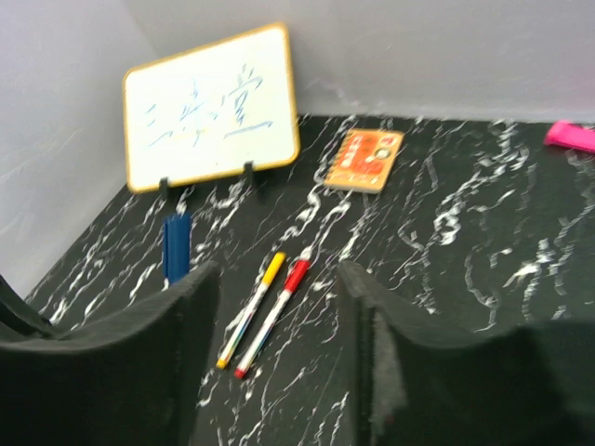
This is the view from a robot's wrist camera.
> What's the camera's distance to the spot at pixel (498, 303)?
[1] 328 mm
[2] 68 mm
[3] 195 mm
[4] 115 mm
[1]
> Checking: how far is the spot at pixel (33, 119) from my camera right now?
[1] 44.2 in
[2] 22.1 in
[2]
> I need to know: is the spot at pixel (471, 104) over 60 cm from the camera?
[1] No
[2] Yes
[1]
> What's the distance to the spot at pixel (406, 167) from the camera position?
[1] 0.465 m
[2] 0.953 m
[1]
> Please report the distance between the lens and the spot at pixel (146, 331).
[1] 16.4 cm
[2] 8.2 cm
[2]
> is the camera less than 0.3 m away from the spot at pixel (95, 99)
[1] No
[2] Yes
[1]
